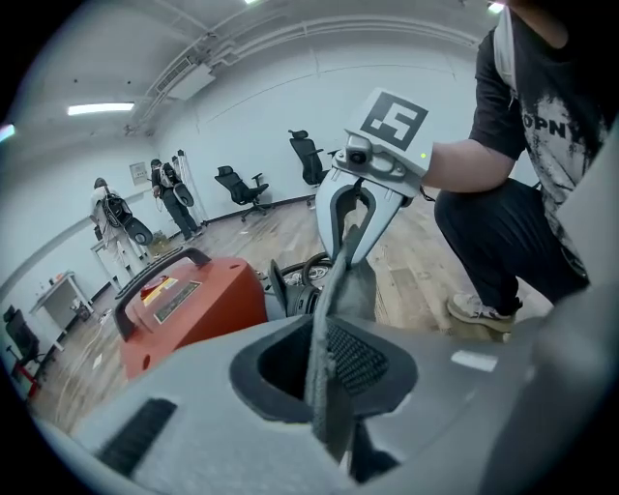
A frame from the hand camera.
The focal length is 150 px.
What distance is the point at (207, 196) from the camera at? Measure in cm. 300 centimeters
Please tell me the depth of the point at (192, 302) as seen from the camera. Measure in cm. 12 centimeters
Check if the point at (284, 121) is closer to camera than the point at (425, 326). no
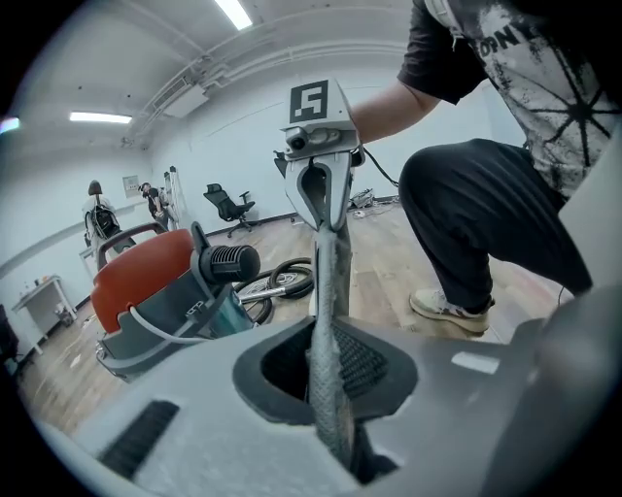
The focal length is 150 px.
What distance is the point at (334, 139) from the camera at? Measure in cm. 16 centimeters
Please tell me the depth of the point at (307, 152) as seen from the camera. Measure in cm. 18 centimeters
Check if the point at (375, 234) is closer to camera than the point at (269, 175). yes
